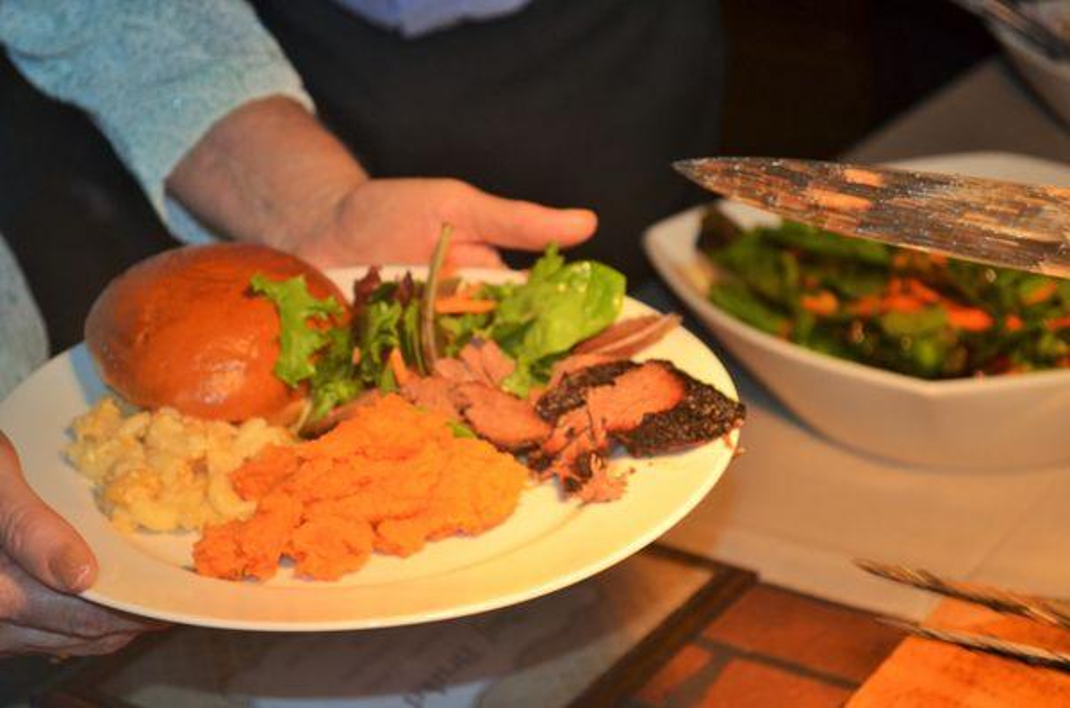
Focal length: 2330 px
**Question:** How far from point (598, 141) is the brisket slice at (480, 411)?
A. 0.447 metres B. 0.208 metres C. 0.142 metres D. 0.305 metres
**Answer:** A.

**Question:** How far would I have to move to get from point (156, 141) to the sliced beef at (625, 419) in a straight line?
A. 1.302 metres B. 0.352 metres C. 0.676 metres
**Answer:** B.

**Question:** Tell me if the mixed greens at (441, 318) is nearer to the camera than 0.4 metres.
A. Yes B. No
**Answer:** B.

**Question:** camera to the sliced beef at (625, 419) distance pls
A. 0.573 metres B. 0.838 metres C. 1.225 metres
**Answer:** B.

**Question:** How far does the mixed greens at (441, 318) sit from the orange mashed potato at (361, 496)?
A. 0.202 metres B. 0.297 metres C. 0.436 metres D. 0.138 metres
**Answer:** D.

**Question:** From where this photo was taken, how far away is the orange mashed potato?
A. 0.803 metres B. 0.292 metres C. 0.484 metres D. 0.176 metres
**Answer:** A.

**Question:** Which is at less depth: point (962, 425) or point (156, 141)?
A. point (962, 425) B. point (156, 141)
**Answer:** A.

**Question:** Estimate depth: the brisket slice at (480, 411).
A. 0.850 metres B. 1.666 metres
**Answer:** A.

